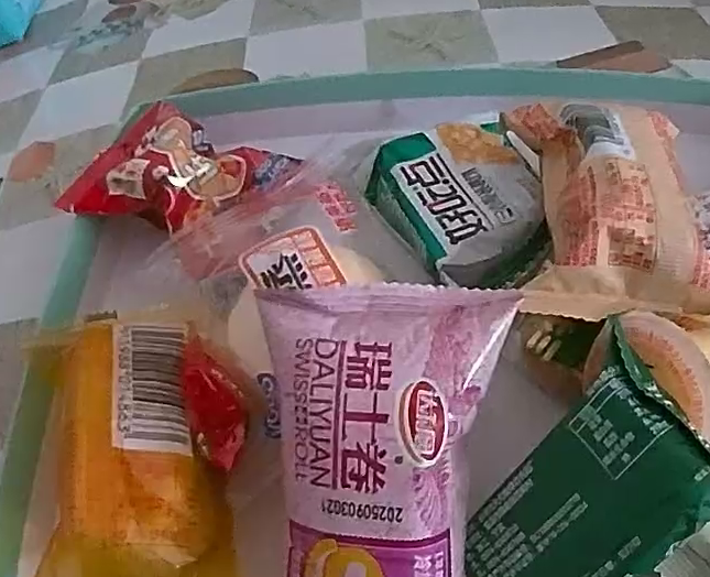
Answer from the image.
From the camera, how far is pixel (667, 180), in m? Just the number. 0.182
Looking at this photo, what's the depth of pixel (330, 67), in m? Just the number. 0.343
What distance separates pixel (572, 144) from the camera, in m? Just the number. 0.206
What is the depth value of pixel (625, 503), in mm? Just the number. 144
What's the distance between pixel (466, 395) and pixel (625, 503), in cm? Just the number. 4.6
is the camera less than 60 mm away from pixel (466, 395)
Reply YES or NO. NO
